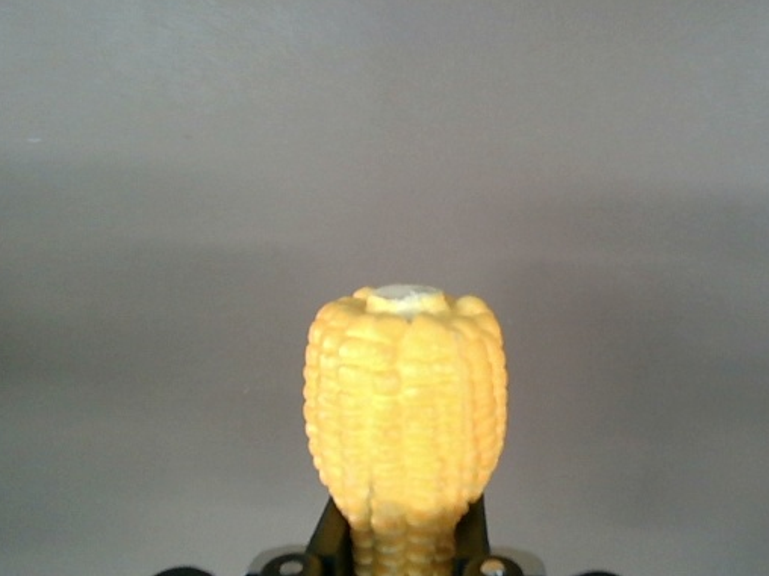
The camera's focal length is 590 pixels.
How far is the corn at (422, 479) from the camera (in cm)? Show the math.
True span ≈ 3.9 cm
Edge pixels: (321, 479), (488, 479)
Span in pixels = 488 - 321 = 167 px
Distance = focal length · true span / span in pixels = 590 · 3.9 / 167 = 13.8 cm
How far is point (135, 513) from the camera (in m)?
0.377
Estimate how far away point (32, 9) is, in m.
0.281
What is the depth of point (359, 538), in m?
0.137
